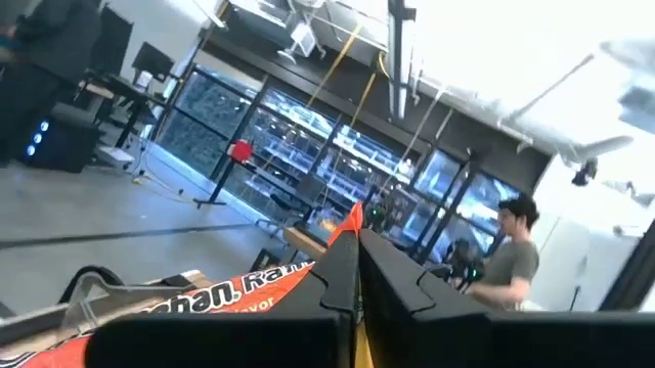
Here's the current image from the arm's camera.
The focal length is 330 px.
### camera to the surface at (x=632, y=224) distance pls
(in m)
3.48m

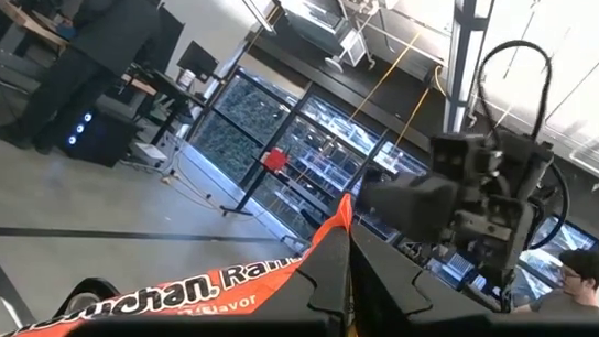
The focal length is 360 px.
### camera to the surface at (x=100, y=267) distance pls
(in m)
2.15m

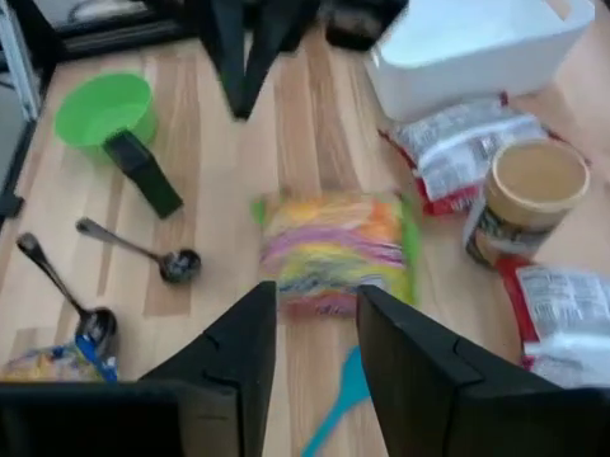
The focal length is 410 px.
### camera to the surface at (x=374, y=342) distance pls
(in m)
0.09m

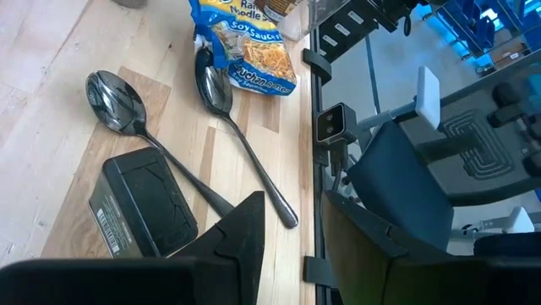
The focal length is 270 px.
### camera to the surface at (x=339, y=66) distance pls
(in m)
2.26m

